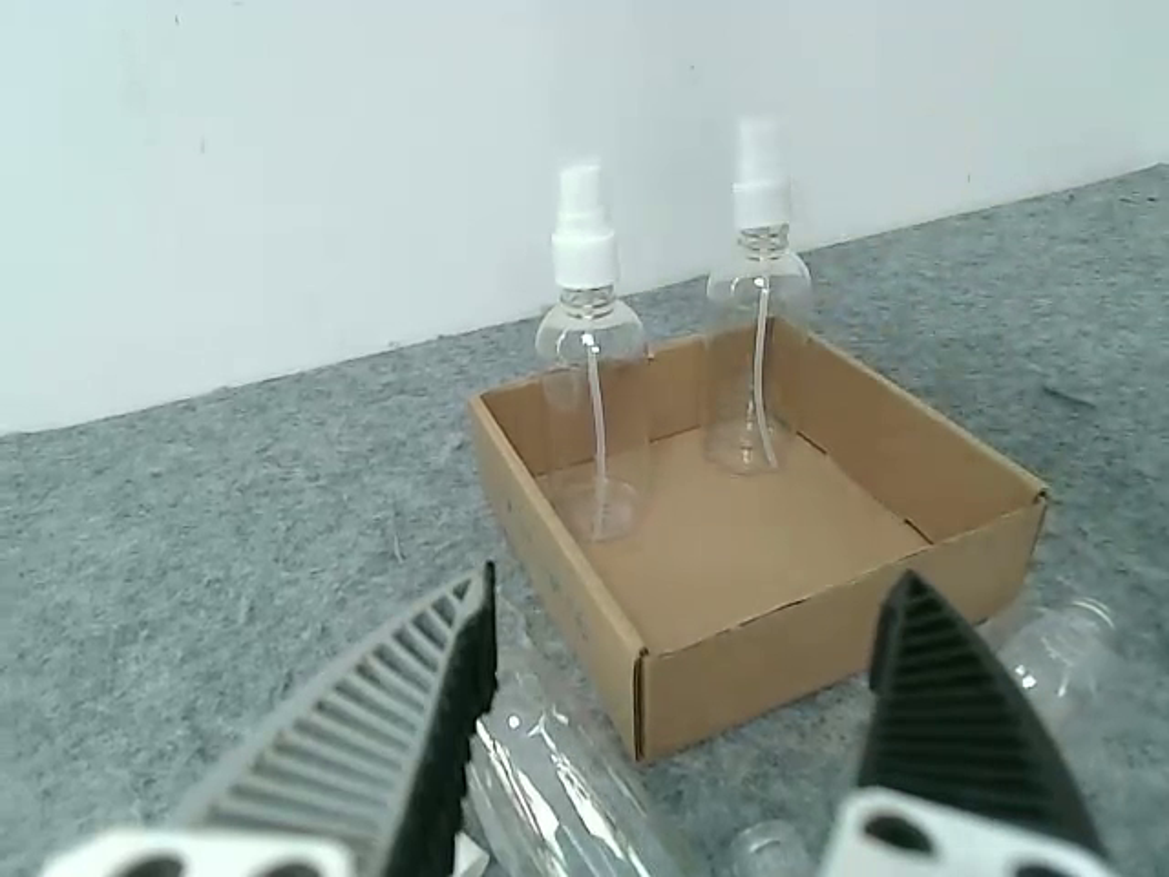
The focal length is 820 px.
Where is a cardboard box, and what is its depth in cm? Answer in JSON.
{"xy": [831, 605], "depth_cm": 25.2}
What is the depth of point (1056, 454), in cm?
37.5
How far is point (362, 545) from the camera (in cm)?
34.9
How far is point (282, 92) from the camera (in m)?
0.404
